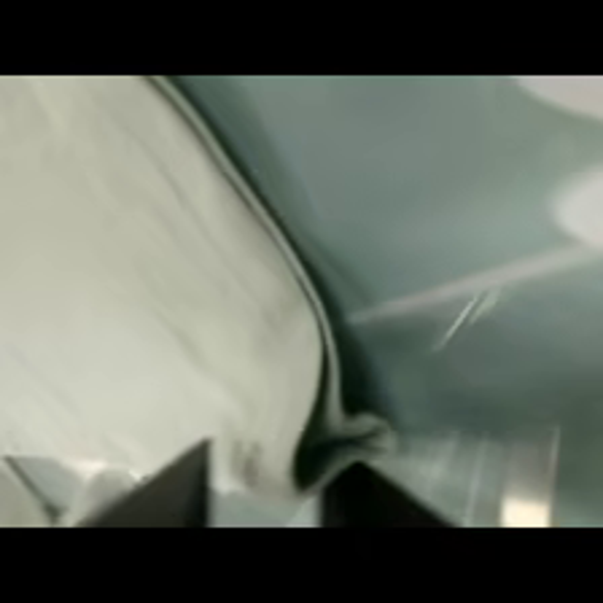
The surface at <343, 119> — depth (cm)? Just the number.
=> 12.0
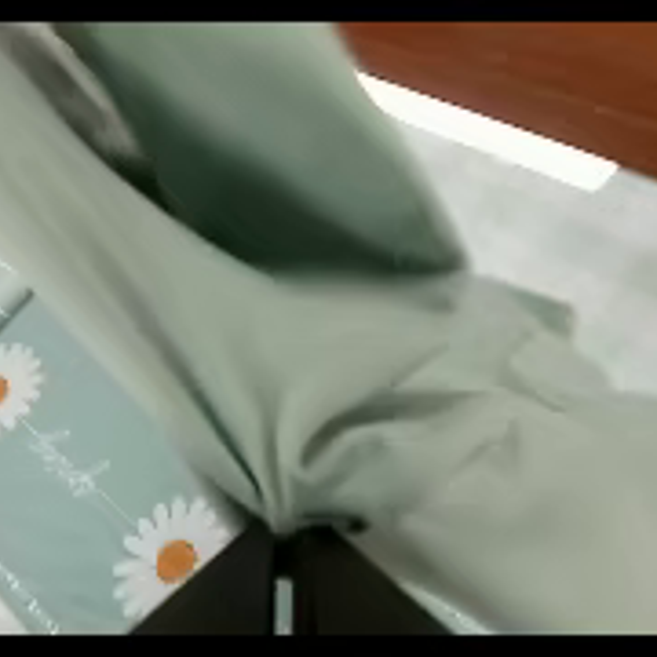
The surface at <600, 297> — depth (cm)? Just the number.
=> 68.3
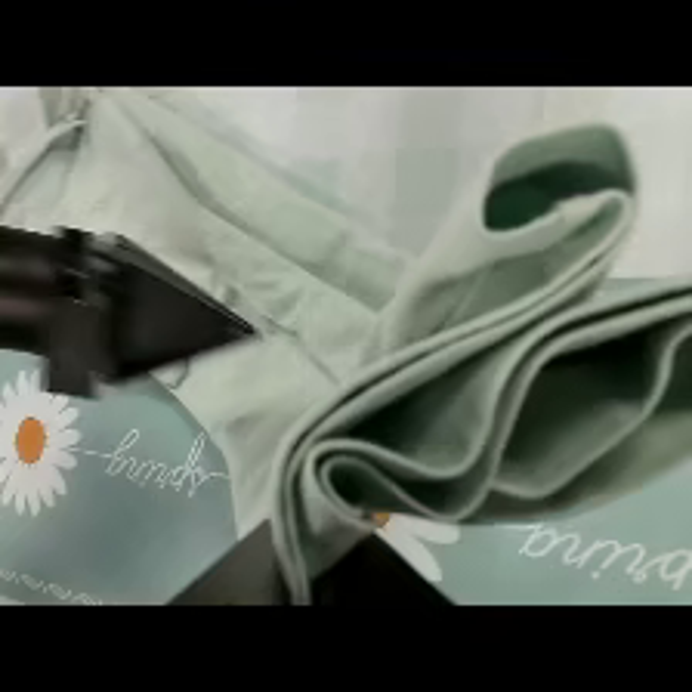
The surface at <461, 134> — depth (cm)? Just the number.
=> 41.1
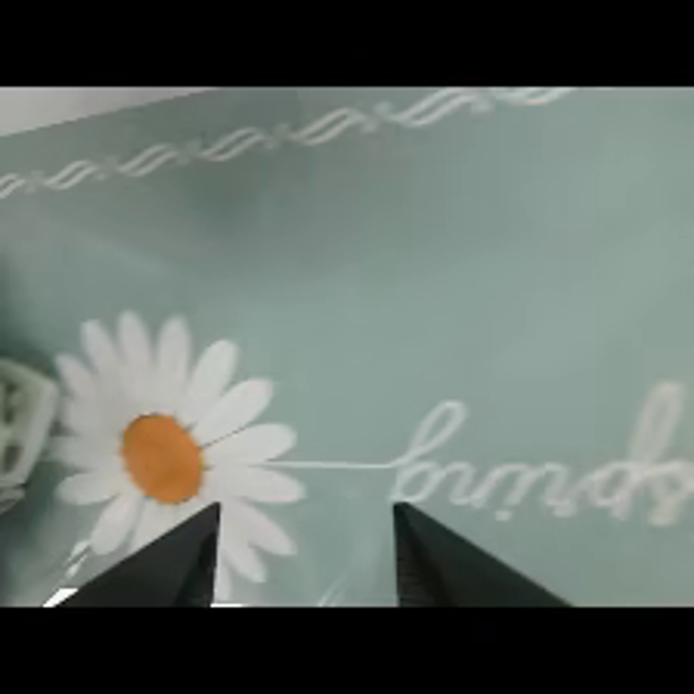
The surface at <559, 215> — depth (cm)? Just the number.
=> 21.9
